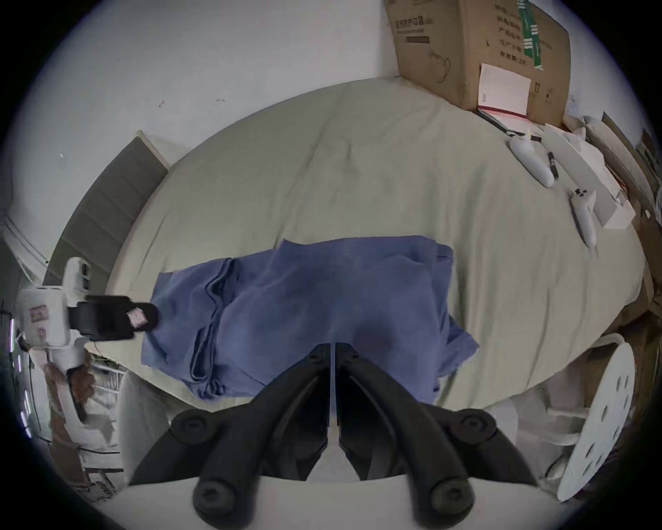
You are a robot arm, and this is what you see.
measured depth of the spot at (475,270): 16.8 centimetres
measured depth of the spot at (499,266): 16.1 centimetres
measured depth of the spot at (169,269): 31.4 centimetres
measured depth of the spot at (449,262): 17.2 centimetres
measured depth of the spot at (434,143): 28.1 centimetres
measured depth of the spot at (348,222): 23.7 centimetres
